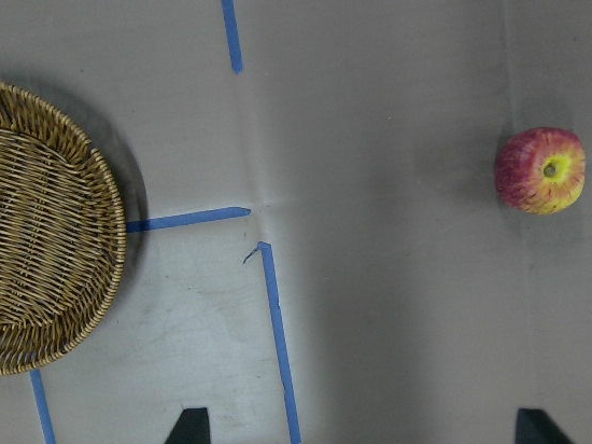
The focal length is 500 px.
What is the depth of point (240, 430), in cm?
48.1
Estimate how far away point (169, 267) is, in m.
0.46
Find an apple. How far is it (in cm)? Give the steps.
Location: (540, 164)
Opposite edges: (540, 127), (540, 213)
Size in pixels = 213 − 127 = 86 px
Physical size ≈ 6.8 cm
Distance = focal length × physical size / size in pixels = 500 × 6.8 / 86 = 39.5 cm
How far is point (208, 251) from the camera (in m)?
0.46
